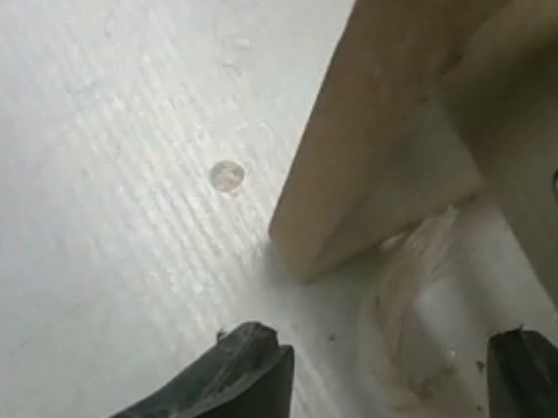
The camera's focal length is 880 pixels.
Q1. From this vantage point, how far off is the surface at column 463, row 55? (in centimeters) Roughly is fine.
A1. 8

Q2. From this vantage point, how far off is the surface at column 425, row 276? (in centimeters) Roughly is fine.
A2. 19

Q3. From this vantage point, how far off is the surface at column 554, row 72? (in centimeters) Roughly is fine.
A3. 9

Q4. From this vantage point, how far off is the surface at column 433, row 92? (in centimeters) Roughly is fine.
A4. 9

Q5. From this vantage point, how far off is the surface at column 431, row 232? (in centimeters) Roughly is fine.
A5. 19

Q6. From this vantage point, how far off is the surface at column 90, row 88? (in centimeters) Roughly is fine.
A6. 19

